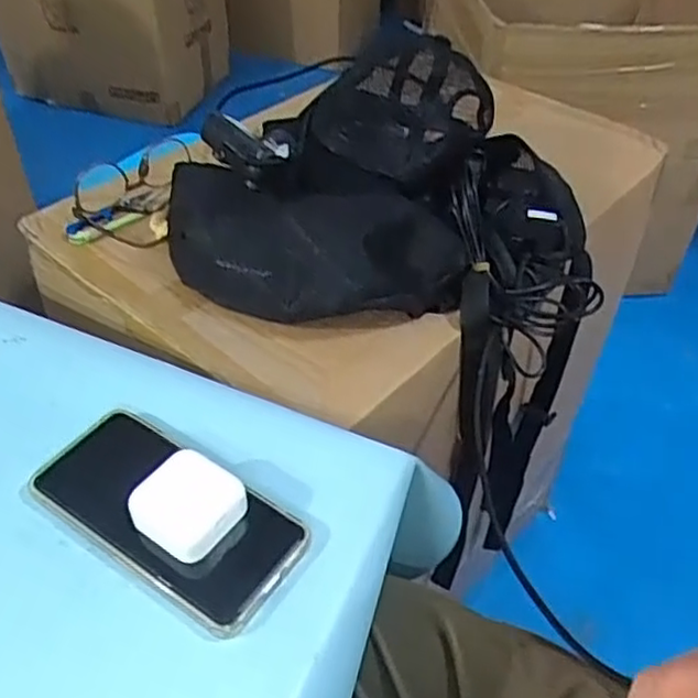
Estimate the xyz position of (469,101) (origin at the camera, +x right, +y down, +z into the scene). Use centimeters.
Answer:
(12.3, -25.2, 76.3)

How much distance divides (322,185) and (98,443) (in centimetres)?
29.4

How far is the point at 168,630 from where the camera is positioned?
40.5cm

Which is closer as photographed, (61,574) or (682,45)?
(61,574)

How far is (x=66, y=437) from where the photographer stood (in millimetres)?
496

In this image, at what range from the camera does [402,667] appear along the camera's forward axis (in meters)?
0.505

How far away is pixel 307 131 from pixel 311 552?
0.368 metres

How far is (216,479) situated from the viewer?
44.0cm

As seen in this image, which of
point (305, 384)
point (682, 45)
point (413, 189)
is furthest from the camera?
point (682, 45)

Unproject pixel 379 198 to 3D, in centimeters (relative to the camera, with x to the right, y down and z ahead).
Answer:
(2.4, -12.1, 60.3)

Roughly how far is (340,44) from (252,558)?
244.5 centimetres

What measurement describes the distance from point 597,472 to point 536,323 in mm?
905

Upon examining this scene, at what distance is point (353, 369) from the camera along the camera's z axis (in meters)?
0.600

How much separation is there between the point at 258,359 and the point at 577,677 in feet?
1.052

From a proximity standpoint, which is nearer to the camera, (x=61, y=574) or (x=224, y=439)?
(x=61, y=574)

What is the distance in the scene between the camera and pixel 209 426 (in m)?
0.502

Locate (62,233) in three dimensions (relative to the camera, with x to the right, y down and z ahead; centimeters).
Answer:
(-26.6, -10.7, 69.6)

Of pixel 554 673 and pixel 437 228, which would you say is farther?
pixel 437 228

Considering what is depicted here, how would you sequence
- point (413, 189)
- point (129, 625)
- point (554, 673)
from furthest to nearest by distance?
point (413, 189) > point (554, 673) > point (129, 625)

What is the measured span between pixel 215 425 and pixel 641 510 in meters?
1.136

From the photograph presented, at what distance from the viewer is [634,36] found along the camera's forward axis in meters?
1.274

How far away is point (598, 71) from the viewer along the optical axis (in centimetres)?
135.1

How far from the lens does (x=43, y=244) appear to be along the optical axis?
2.303 feet
